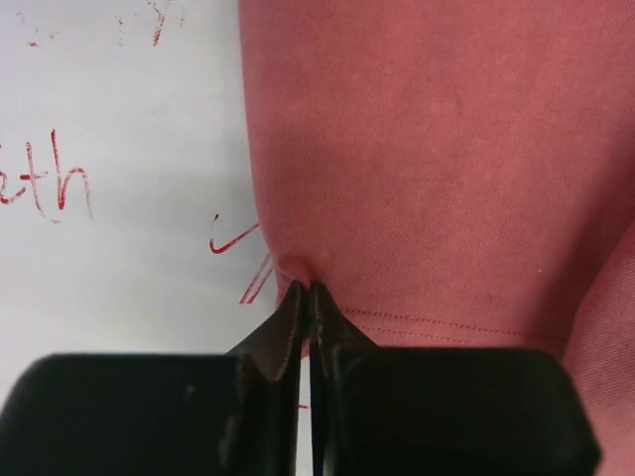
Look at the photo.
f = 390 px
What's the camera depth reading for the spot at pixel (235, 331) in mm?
172mm
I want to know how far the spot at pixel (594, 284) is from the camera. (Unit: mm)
125mm
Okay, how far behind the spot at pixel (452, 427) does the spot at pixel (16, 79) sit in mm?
117mm
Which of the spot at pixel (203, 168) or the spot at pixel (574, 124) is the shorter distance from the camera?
the spot at pixel (574, 124)
